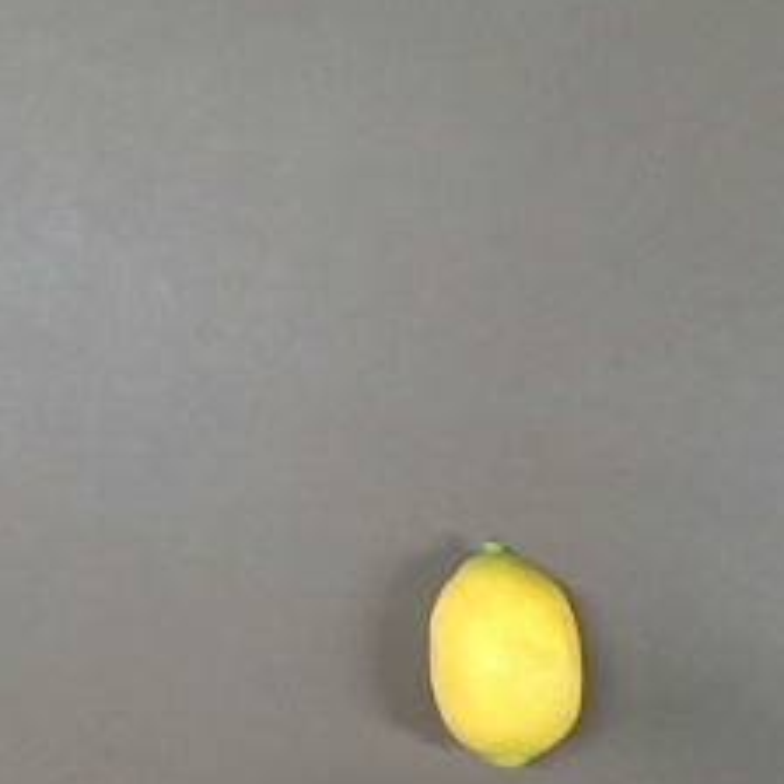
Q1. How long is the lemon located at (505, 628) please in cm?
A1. 8.9

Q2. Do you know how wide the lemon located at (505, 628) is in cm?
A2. 5.9

